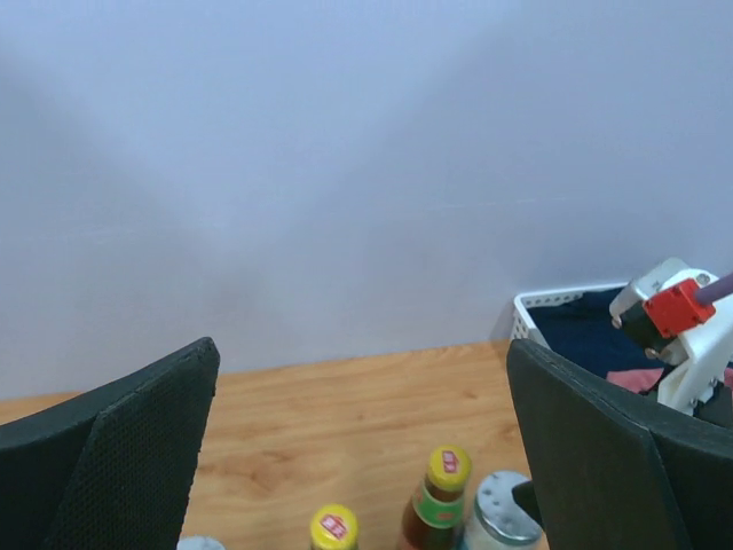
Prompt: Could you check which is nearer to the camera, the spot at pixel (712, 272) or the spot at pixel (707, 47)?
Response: the spot at pixel (707, 47)

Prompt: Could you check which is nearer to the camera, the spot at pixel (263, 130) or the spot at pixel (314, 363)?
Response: the spot at pixel (263, 130)

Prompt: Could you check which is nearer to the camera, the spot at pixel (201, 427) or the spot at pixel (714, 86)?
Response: the spot at pixel (201, 427)

